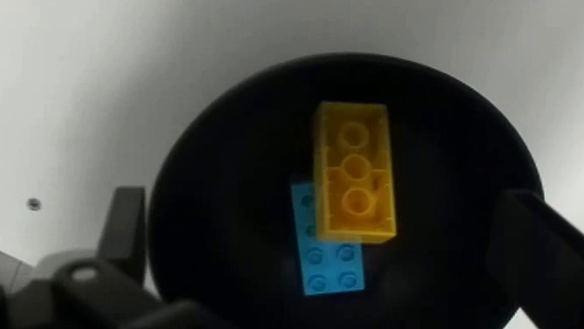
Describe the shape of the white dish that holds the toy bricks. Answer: The dish is round, but it is black rather than white.
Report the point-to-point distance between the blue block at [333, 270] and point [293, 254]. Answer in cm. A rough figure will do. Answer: 3 cm.
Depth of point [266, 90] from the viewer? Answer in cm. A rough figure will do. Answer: 27 cm.
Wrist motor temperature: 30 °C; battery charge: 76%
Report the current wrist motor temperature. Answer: 30 °C
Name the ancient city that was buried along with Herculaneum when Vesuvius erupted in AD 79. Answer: Pompeii
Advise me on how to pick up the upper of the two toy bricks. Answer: Grip it lightly by its two long sides and lift it straight up so the brick underneath isn't dragged along.
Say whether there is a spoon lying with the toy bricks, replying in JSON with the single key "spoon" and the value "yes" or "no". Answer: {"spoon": "no"}
